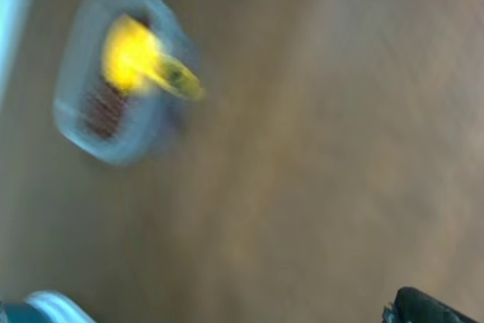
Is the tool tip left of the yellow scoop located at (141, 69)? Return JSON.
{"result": false}
